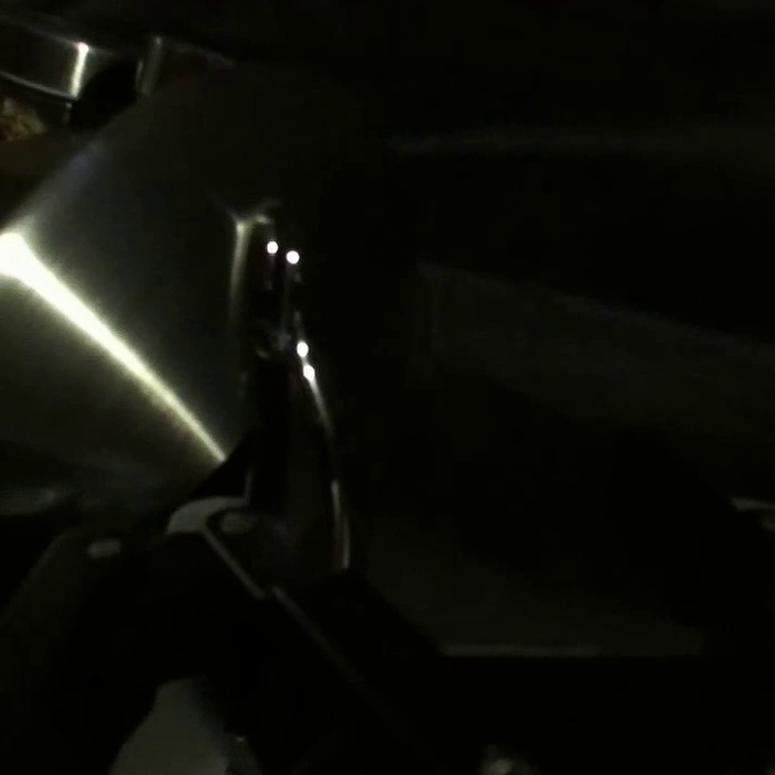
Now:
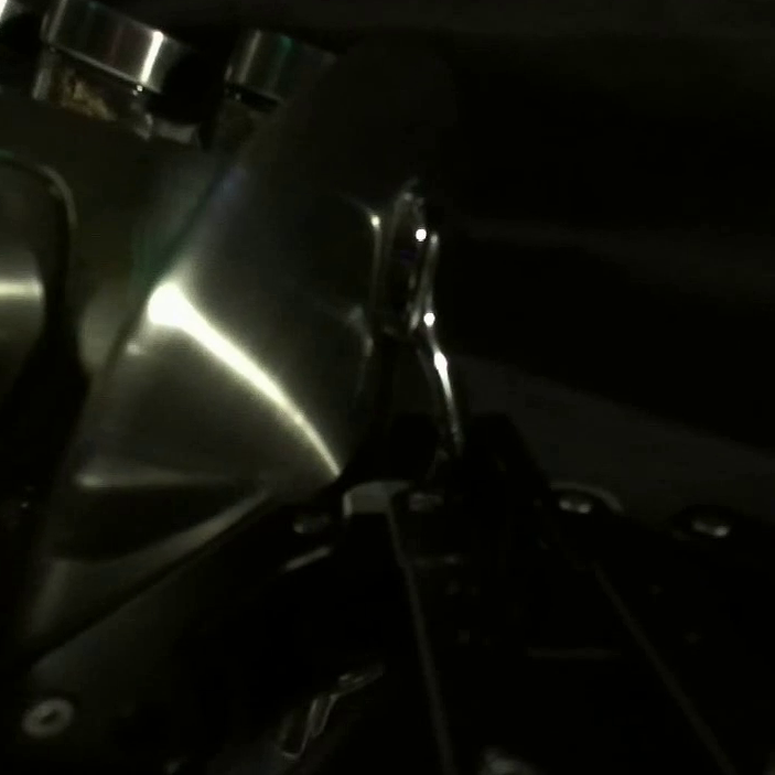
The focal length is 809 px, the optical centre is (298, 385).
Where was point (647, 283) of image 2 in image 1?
[715, 161]
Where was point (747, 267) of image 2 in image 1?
out of view
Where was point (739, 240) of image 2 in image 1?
out of view
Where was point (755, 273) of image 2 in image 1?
out of view
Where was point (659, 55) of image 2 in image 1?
out of view
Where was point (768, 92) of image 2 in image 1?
out of view
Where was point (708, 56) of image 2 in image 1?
out of view
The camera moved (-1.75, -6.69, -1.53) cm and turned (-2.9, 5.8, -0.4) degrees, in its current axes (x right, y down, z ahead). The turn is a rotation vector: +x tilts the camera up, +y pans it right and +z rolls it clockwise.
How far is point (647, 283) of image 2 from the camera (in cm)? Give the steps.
Same point in image 1: (715, 161)
Lens distortion: small
Corrected for the turn = (715, 161) rotated by (2.9, -5.8, 0.4) degrees = (623, 130)
Parallax in y = 130 - 283 = -153 px
Pixels from centre = 130 - 385 = -255 px
Depth = (focal length × move down - pixels from centre × move ahead) / parallax = (809 × (-6.69) - (-255) × (-1.53)) / (-153) = (-5412.21 - 390.15) / (-153) = -5802.36 / (-153) = 37.9 cm
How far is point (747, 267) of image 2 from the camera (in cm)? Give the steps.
Same point in image 1: out of view, so can't triangulate
Estimated depth ≈ 36.1 cm
